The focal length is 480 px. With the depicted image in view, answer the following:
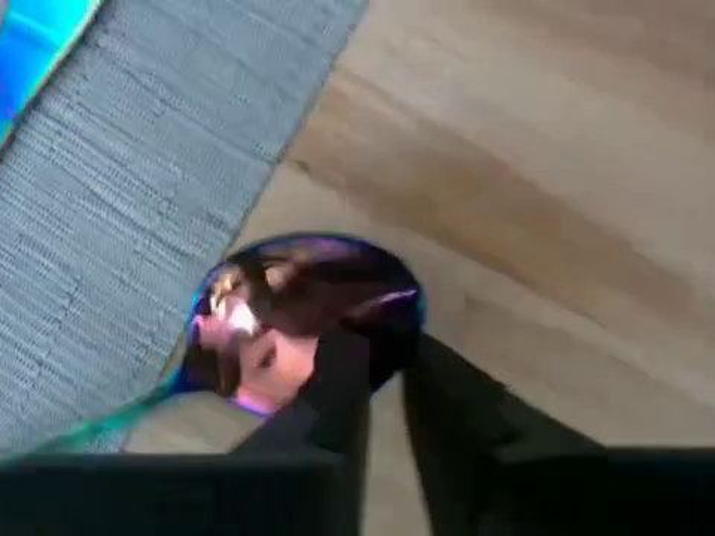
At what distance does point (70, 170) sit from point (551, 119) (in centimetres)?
11.9

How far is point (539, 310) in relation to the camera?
0.367 feet

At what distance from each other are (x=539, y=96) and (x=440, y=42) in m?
0.025

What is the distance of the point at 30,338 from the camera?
13.5 centimetres

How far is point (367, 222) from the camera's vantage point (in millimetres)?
115

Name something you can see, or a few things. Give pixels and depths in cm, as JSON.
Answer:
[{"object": "iridescent spoon", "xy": [294, 316], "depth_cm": 11.2}]

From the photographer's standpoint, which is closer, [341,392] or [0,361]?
[341,392]

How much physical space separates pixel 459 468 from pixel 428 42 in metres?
0.087

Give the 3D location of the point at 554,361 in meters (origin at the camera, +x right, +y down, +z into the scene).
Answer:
(0.046, 0.022, 0.113)

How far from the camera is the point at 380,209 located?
0.114 meters

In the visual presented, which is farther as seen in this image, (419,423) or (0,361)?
(0,361)

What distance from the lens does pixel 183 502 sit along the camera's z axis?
35 mm

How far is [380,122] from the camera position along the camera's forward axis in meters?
0.111

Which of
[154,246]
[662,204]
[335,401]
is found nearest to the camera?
[335,401]

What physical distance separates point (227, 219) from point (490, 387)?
76 mm

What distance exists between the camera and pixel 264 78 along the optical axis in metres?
0.113

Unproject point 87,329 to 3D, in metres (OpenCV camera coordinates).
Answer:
(-0.075, 0.017, 0.132)

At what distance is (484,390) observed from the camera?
75 mm
